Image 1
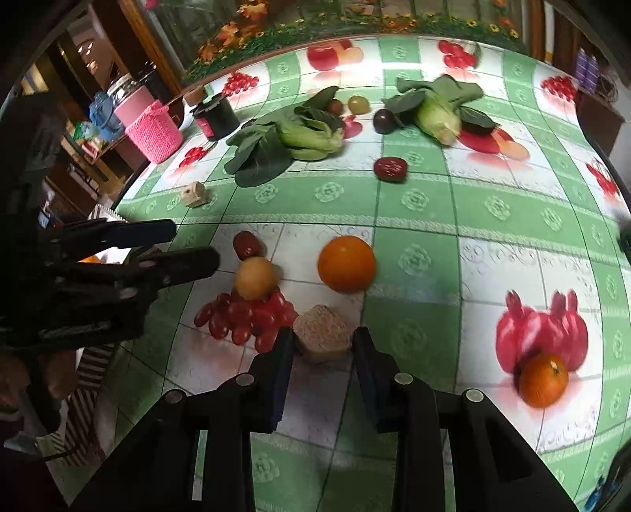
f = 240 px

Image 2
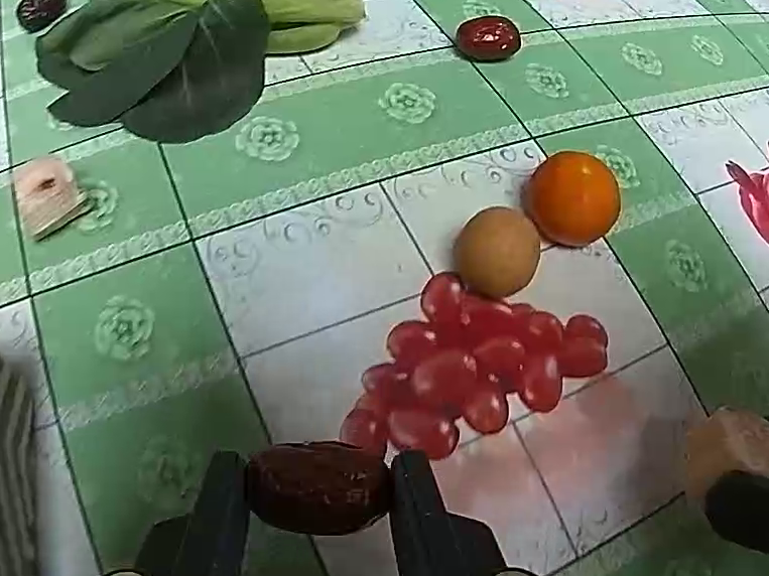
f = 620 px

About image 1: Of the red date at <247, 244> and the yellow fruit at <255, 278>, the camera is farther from the red date.
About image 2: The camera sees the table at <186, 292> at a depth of 19.5 cm.
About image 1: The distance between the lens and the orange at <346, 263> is 12.5 cm.
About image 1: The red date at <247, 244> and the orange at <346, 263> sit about 7.6 cm from each other.
